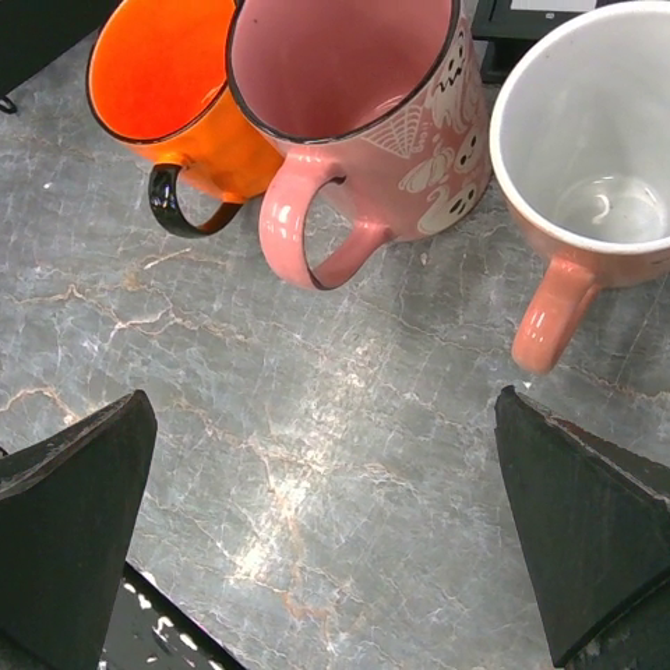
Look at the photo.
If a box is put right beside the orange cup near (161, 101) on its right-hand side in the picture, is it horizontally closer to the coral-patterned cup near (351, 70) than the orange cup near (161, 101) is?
Yes.
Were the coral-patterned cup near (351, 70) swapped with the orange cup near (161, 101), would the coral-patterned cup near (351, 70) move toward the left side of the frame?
Yes.
